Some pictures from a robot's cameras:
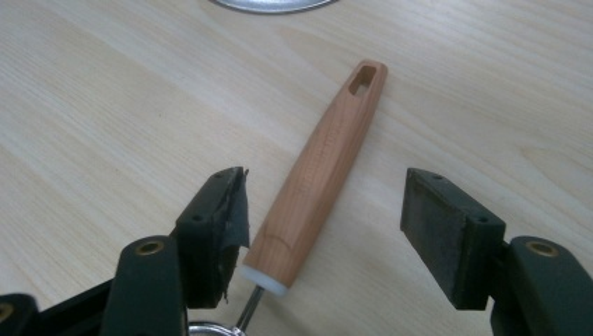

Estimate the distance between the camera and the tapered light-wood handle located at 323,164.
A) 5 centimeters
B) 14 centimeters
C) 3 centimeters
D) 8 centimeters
B

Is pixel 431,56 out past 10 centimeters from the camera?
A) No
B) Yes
B

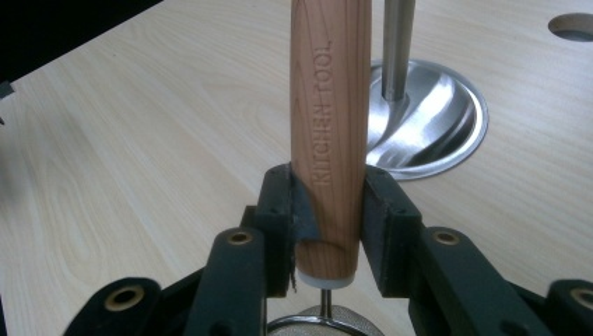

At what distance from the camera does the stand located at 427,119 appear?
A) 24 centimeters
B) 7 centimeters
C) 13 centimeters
A

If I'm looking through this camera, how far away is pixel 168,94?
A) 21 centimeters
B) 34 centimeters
B

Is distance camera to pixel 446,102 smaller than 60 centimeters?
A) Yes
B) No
A

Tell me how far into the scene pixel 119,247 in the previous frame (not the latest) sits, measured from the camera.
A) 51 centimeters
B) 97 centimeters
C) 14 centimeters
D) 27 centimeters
C

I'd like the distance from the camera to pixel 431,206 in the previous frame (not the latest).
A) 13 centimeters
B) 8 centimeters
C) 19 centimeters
B

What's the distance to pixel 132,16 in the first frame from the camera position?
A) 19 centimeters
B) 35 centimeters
A

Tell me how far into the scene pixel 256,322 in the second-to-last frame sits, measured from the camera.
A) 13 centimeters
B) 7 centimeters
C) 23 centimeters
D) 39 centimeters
A

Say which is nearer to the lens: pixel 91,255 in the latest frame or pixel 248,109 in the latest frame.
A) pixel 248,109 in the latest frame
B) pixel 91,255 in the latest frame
B

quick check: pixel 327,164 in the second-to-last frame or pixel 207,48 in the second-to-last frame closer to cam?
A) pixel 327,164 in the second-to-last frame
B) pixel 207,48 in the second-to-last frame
A

